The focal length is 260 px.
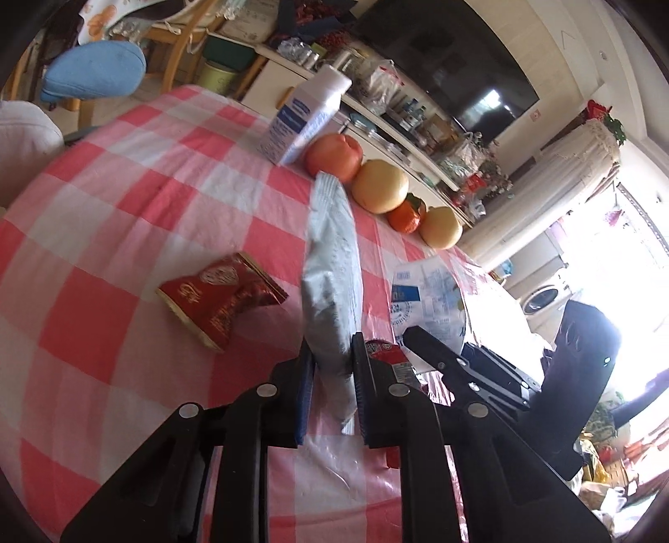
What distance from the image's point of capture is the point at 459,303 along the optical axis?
0.178 meters

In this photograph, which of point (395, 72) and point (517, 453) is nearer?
point (517, 453)

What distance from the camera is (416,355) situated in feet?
0.586

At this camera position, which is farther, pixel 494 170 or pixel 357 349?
pixel 494 170

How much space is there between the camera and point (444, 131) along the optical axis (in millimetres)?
1357

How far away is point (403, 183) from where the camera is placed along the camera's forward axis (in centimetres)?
33.1

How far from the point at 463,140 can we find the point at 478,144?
192 millimetres

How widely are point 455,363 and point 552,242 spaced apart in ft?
8.551

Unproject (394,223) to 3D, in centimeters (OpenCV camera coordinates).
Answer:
(8.8, -8.1, 37.9)

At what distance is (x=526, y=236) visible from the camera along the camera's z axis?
4.956 ft

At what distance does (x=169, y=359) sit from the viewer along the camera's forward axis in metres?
0.114

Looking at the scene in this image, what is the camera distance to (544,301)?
80.71 inches

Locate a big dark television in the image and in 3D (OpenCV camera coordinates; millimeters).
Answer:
(452,71), at (702, -1243, 1069)

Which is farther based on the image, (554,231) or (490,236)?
(554,231)

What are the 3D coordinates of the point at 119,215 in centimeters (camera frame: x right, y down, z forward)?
(-15.3, -4.3, 13.0)

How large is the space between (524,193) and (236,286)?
1.985 metres

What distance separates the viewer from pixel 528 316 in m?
2.239

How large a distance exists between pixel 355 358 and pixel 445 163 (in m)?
1.626
